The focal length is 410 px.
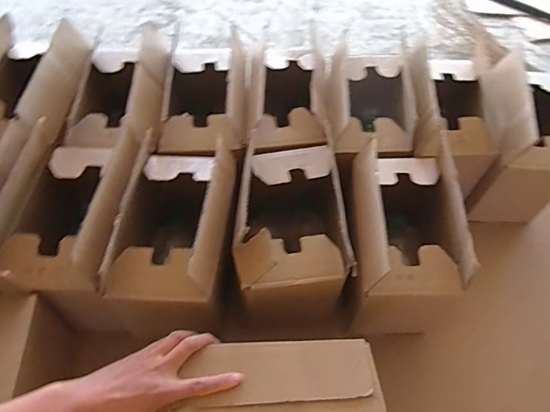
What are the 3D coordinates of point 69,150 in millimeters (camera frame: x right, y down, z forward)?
(-298, -79, 613)

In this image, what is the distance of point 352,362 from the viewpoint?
1.482 feet

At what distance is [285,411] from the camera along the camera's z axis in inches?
16.57

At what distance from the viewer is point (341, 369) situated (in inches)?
17.62

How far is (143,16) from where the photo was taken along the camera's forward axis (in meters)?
2.384

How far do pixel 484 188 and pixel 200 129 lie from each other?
481 millimetres

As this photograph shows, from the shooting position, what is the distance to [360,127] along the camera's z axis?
2.167 feet

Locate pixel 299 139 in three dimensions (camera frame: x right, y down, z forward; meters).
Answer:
(0.040, -0.103, 0.650)

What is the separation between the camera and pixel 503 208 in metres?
0.711

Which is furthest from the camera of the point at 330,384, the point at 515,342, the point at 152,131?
the point at 515,342

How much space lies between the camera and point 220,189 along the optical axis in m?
0.554

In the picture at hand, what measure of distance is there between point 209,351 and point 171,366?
4.6 centimetres

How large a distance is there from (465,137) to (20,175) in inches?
25.15

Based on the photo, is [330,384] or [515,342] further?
[515,342]

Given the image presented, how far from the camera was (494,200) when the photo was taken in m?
0.693

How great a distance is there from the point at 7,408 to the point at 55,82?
0.440 m

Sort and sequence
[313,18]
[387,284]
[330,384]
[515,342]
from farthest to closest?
[313,18], [515,342], [387,284], [330,384]

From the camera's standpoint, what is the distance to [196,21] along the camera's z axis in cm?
239.0

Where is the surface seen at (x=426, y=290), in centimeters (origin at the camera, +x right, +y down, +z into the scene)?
(19.4, 10.8, 50.7)

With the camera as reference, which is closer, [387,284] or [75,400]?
[75,400]

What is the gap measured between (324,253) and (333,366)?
5.71 inches

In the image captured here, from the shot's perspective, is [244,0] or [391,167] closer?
[391,167]

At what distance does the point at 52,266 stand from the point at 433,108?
0.564 metres
